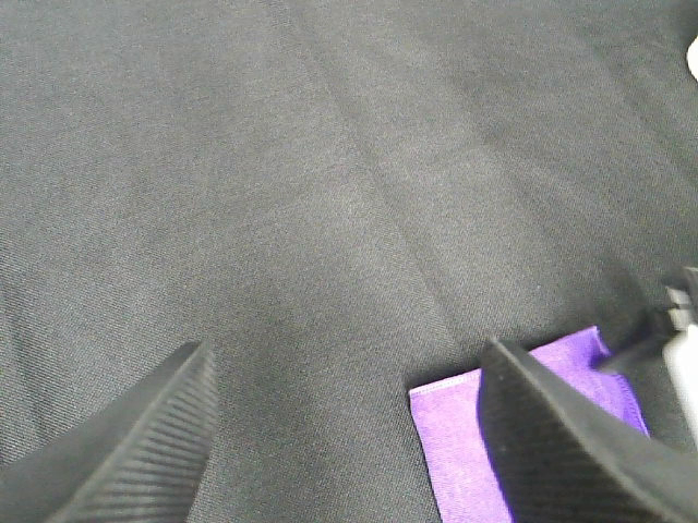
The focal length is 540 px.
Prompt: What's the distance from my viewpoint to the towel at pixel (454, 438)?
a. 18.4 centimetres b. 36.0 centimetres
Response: b.

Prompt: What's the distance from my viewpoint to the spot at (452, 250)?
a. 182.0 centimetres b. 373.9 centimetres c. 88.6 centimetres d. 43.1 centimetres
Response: d.

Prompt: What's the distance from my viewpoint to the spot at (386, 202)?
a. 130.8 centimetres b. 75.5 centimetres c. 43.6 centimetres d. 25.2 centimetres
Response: c.

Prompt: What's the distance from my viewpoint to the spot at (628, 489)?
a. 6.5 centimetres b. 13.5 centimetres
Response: a.

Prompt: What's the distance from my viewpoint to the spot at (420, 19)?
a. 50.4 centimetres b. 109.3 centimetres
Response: a.

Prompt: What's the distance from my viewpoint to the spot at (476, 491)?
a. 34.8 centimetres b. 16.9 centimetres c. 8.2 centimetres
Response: a.

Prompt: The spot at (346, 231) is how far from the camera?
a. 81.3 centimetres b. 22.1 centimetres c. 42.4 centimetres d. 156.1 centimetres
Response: c.

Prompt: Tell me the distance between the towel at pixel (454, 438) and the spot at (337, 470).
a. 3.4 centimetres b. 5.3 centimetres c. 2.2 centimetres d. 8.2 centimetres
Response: d.

